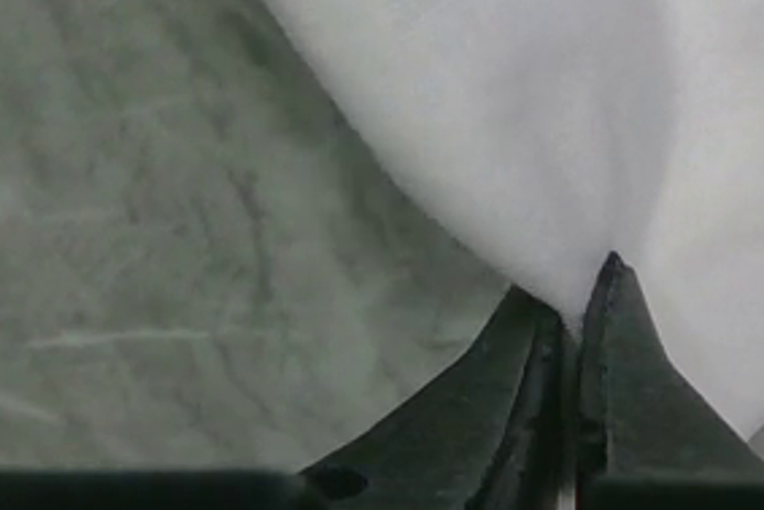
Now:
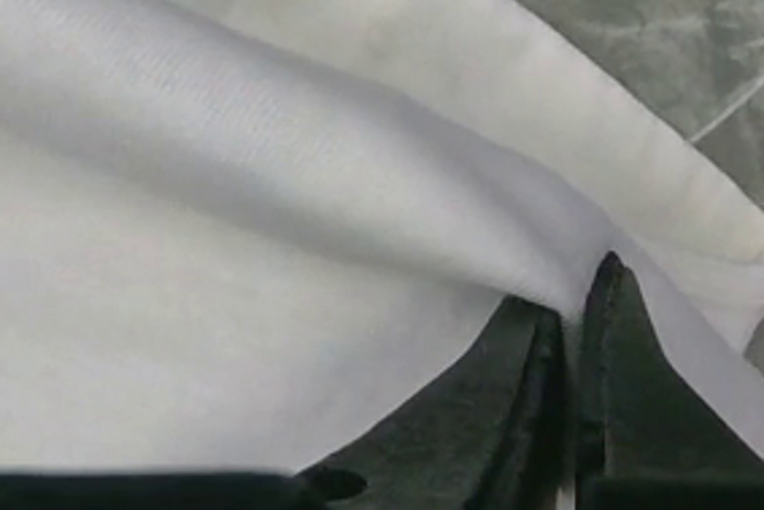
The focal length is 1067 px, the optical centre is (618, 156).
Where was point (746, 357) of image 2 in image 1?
out of view
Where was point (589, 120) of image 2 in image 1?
out of view
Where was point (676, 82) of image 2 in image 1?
out of view
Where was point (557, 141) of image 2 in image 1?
out of view
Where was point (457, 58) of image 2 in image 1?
out of view
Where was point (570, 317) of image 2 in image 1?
on the gripper
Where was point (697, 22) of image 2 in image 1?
out of view
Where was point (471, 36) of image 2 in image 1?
out of view
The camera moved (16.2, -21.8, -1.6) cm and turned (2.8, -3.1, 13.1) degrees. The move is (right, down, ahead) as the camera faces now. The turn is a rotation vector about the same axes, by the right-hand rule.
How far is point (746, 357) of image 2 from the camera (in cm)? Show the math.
Same point in image 1: out of view, so can't triangulate
Depth ≈ 23.0 cm
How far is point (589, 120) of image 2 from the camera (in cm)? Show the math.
Same point in image 1: out of view, so can't triangulate
Depth ≈ 21.7 cm
